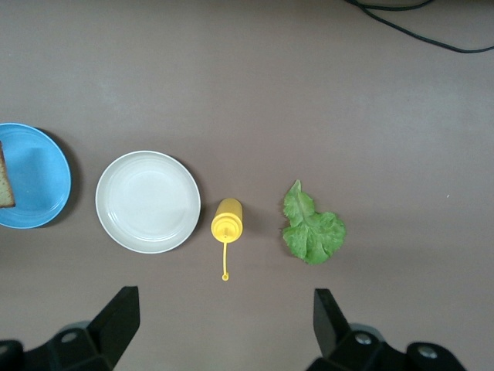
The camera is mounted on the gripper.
Excluding the object nearer the right edge of the view, which one remains, the yellow squeeze bottle at (227, 227) or the leaf at (314, 235)?
[a] the yellow squeeze bottle
[b] the leaf
a
Which side of the leaf at (314, 235), left or right in the image, would need padding to protect it from a sideways knock against the yellow squeeze bottle at (227, 227)?
[a] right
[b] left
b
